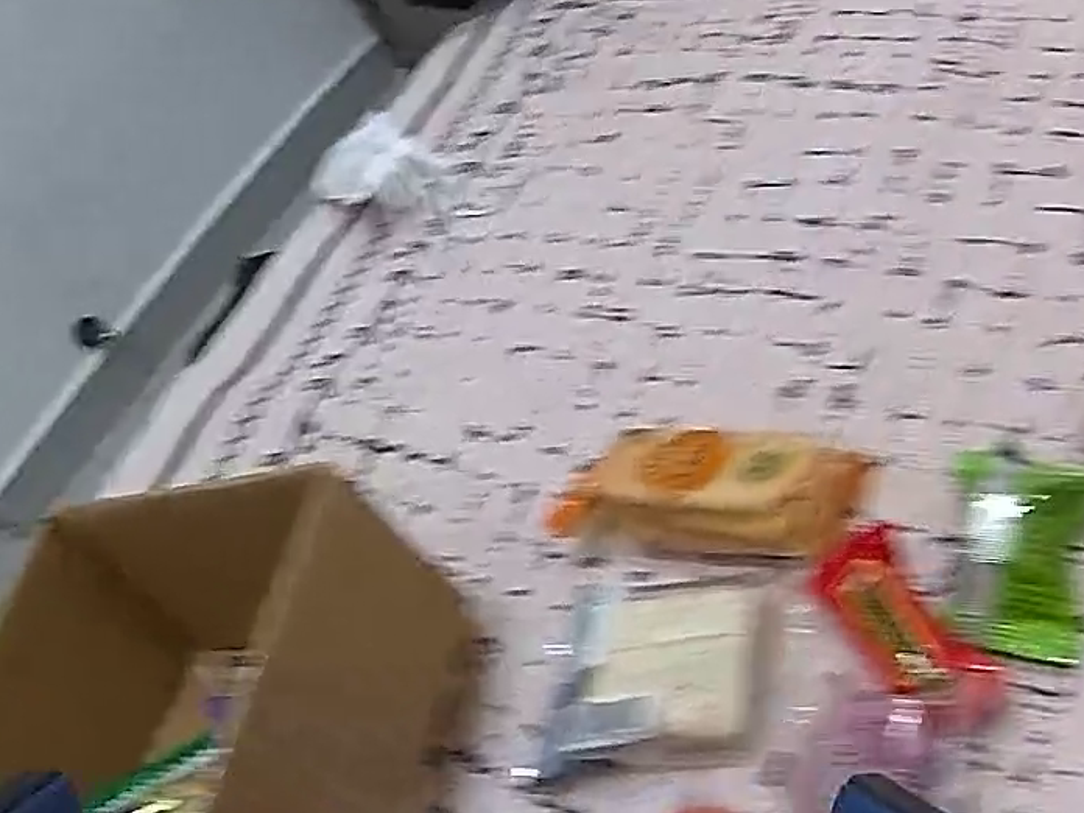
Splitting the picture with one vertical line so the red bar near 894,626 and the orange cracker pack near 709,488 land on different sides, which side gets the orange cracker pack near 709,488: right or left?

Left

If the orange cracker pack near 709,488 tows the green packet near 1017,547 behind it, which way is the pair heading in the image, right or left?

Left

